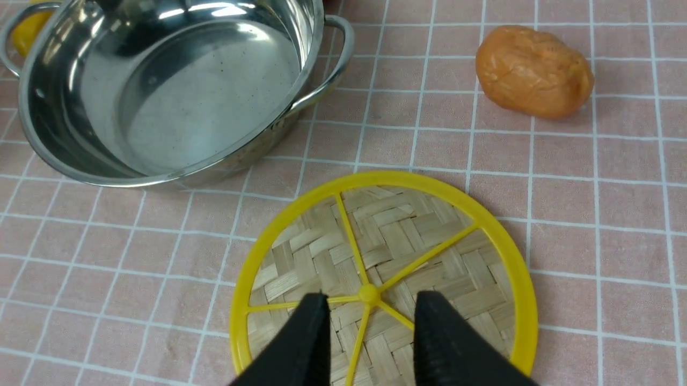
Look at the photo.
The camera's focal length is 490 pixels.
Q1. Is pixel column 272, row 61 nearer the camera than pixel column 462, row 194 is?
A) Yes B) No
A1. B) No

Q2. Checking: how far is the lid near column 387, row 240 from my camera right now?
A) 79.2 centimetres B) 36.9 centimetres
A2. B) 36.9 centimetres

Q3. Estimate how far from the lens pixel column 24, row 362 is.
A) 41.9 centimetres B) 61.1 centimetres C) 89.0 centimetres
A3. A) 41.9 centimetres

Q4. Quick check: how far is pixel column 119, row 280 from the lid near column 387, row 240?
A) 24.5 centimetres B) 11.8 centimetres
A4. A) 24.5 centimetres

Q5. How far apart, point to point, are pixel column 438, row 177 and pixel column 462, row 194?
A) 1.8 centimetres B) 3.7 centimetres
A5. B) 3.7 centimetres

Q6. Find the depth of pixel column 438, row 177.
A) 67.2 centimetres B) 109.2 centimetres C) 41.3 centimetres D) 25.4 centimetres
A6. C) 41.3 centimetres

Q7. Checking: how far is pixel column 229, row 336 from my camera right now?
A) 11.2 centimetres B) 20.6 centimetres C) 37.7 centimetres
A7. C) 37.7 centimetres

Q8. So how far away from us is pixel column 470, row 133 in this picture?
A) 135.3 centimetres B) 75.8 centimetres C) 241.5 centimetres D) 42.4 centimetres
A8. D) 42.4 centimetres

